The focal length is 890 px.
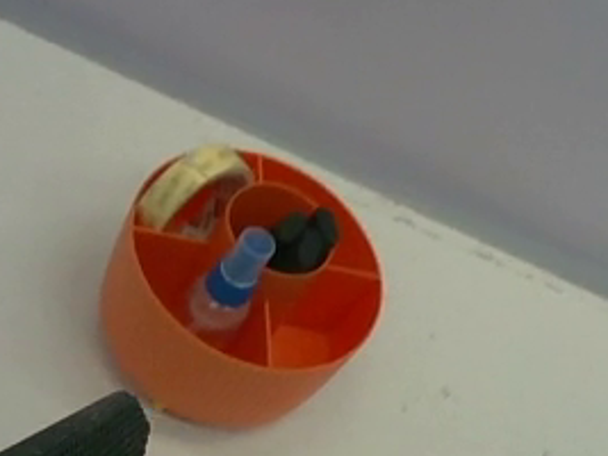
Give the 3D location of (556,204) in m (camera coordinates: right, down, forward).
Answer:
(0.213, -0.021, 0.732)

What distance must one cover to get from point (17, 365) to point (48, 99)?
204 mm

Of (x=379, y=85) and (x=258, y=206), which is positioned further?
(x=379, y=85)

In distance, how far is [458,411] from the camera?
615 mm

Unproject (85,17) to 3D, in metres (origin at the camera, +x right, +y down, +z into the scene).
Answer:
(-0.153, -0.149, 0.683)

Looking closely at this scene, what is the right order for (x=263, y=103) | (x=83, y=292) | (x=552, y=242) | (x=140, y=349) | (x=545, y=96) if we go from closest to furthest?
1. (x=140, y=349)
2. (x=83, y=292)
3. (x=545, y=96)
4. (x=263, y=103)
5. (x=552, y=242)

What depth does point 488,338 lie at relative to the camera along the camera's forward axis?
67.0 cm

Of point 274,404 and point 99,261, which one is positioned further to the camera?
point 99,261

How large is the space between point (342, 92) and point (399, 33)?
0.071 metres

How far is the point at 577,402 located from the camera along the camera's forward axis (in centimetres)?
66.8

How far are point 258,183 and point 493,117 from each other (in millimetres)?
254

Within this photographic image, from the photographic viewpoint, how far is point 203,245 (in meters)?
0.492

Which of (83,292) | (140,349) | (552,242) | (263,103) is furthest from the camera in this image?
(552,242)

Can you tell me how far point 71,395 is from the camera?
1.684 feet

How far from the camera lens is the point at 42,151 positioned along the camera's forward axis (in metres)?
0.608

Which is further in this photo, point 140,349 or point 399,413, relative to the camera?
point 399,413

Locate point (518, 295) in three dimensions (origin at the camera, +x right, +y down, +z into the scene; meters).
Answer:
(0.176, 0.055, 0.713)

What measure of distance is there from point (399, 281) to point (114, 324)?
24.1 centimetres

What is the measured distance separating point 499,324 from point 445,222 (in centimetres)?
10.3

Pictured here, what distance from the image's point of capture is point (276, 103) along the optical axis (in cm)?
70.9

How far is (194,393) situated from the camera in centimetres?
49.0

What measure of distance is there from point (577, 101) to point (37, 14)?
0.395m

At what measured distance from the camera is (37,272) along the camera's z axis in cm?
55.3
